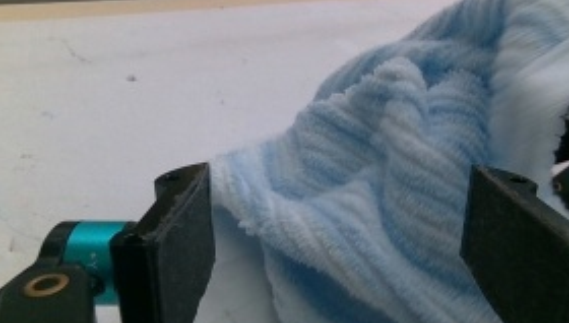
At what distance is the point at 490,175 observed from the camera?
0.303 feet

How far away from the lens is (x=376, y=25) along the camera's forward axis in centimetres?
44.1

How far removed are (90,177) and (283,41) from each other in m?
0.21

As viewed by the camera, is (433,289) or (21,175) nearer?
(433,289)

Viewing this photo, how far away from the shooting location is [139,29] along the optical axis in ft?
1.10

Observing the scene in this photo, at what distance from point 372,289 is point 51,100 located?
8.03 inches

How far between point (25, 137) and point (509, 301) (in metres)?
0.22

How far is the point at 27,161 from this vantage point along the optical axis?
0.21 m

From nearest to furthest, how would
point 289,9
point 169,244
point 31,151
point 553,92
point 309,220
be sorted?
1. point 169,244
2. point 553,92
3. point 309,220
4. point 31,151
5. point 289,9

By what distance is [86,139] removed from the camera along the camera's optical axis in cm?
22.8

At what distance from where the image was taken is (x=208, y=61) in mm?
316

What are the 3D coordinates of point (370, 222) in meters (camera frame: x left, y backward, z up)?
(-0.030, -0.154, -0.021)

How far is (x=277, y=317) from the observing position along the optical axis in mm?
168

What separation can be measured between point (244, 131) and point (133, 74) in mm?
86

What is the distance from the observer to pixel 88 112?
24.5 centimetres

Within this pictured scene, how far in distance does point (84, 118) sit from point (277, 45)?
0.563ft

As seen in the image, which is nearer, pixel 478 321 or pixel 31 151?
pixel 478 321

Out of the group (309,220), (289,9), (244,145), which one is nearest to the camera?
(309,220)

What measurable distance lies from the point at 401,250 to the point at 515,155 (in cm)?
4.6

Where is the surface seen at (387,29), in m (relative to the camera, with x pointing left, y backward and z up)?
(-0.103, -0.440, 0.131)

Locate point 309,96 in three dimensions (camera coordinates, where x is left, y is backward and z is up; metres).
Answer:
(-0.018, -0.305, 0.045)

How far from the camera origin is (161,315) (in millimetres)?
71

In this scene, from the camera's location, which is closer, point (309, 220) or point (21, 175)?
point (309, 220)
